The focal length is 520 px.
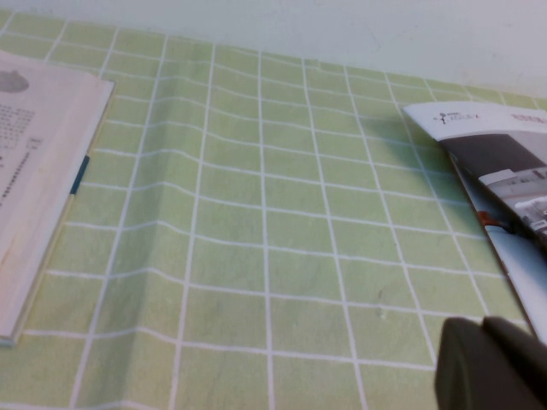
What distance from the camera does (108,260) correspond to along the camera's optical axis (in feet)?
1.06

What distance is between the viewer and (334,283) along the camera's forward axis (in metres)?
0.35

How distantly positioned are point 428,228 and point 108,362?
26.1cm

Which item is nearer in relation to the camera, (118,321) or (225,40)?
(118,321)

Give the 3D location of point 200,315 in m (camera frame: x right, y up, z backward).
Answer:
(-0.042, -0.059, -0.307)

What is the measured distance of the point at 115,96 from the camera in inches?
17.92

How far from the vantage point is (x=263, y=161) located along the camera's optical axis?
0.43 metres

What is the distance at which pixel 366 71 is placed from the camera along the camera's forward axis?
59.6cm

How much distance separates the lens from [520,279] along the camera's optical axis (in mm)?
384

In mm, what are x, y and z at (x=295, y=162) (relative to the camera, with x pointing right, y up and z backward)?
(20, 46, -440)

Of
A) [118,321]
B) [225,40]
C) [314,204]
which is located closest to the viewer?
[118,321]

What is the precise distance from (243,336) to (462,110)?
13.00 inches

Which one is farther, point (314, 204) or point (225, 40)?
point (225, 40)

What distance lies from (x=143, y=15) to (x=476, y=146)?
1.163 ft

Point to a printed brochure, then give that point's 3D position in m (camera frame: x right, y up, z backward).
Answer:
[505,178], at (0.192, 0.031, -0.429)

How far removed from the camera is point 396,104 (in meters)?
0.55

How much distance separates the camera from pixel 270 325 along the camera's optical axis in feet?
1.03

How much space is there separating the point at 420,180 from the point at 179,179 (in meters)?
0.21
